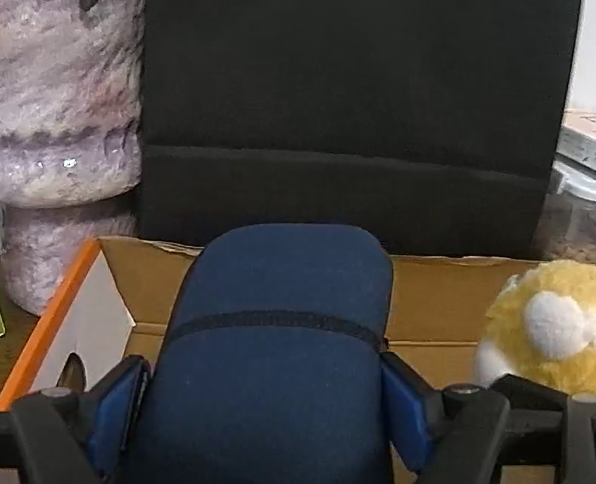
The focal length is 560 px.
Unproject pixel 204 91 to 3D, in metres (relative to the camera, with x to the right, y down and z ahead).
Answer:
(-0.052, -0.084, 0.304)

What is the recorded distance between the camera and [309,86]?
0.306 metres

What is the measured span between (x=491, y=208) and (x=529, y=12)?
0.122 meters

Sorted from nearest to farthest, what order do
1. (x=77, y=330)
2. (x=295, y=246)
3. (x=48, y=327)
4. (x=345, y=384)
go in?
(x=345, y=384) → (x=295, y=246) → (x=48, y=327) → (x=77, y=330)

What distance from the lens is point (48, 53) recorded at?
0.866 ft

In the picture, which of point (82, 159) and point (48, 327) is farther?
point (82, 159)

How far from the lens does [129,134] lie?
1.049 ft

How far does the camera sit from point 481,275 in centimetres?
34.6

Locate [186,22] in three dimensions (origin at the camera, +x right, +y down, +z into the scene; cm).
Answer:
(-6.0, -12.0, 28.5)

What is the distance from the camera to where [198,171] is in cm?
32.1

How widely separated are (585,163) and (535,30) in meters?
0.119

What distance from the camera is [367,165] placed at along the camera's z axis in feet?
1.070

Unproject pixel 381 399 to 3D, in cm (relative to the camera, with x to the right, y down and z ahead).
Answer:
(2.1, 3.8, 13.2)

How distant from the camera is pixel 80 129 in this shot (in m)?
0.290

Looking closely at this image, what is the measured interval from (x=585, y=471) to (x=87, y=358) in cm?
26.3

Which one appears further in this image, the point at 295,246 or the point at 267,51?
the point at 267,51

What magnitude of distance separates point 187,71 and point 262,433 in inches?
9.15

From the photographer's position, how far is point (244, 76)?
0.302 m

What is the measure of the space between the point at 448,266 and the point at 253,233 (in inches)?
7.80

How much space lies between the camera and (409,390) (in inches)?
4.69

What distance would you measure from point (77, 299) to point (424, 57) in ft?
0.760

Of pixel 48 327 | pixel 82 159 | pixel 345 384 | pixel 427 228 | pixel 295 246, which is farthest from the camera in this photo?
pixel 427 228

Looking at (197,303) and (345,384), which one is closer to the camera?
(345,384)
